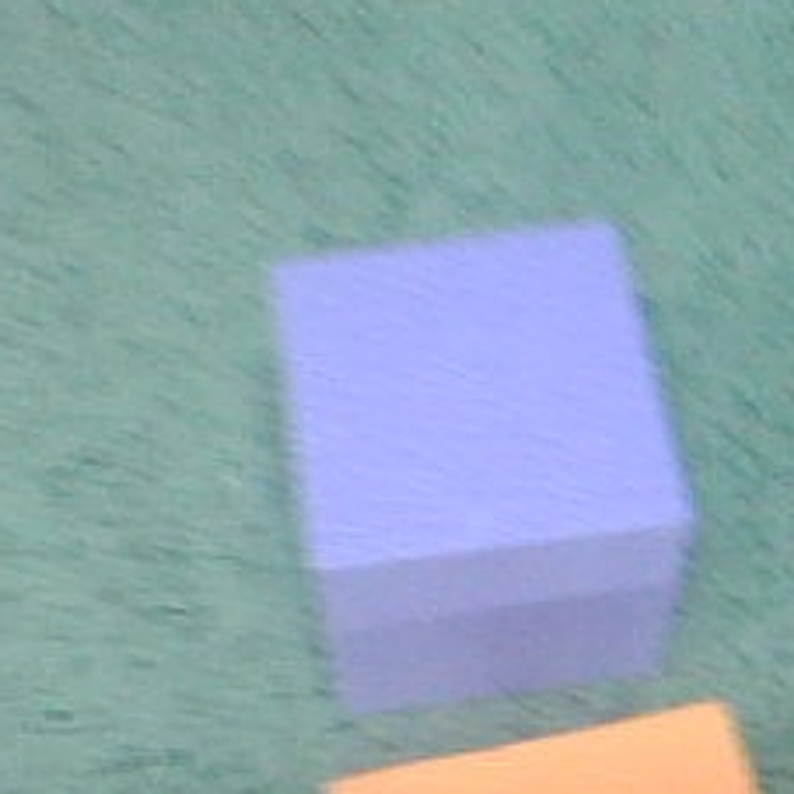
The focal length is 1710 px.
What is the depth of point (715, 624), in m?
0.330
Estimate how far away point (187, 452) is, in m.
0.354
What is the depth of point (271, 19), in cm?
41.7
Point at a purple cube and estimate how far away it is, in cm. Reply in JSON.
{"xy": [498, 519], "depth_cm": 27.5}
